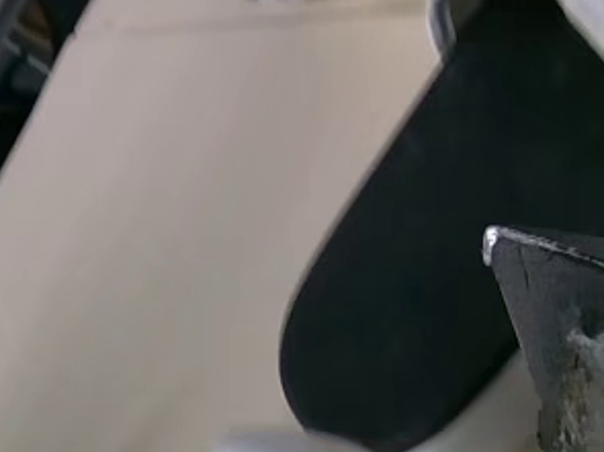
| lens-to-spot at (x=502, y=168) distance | 7.9 inches |
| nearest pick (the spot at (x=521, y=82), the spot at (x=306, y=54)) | the spot at (x=521, y=82) |
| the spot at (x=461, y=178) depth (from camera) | 8.2 inches |
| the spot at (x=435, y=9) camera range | 8.9 inches |
